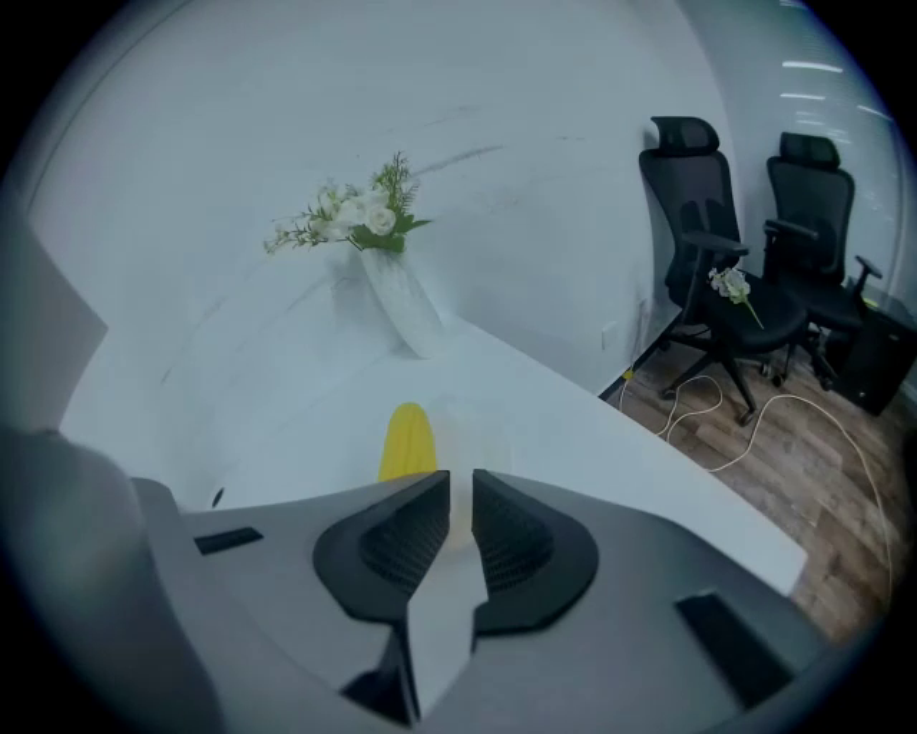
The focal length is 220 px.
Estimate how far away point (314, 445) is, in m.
0.341
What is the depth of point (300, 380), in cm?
45.2
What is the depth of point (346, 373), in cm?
49.0
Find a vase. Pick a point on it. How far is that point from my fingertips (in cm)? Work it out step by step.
Where the fingertips would meet: at (446, 466), depth ≈ 10.7 cm
Vase: at (401, 310), depth ≈ 34.9 cm
Ahead = object depth − fingertip depth = 34.9 − 10.7 = 24.2 cm
Right of the fingertips ≈ -9.0 cm
Down from the fingertips ≈ -14.5 cm
Distance = √(ahead² + right² + down²) = √(24.2² + (-9.0)² + (-14.5)²) = 29.6 cm
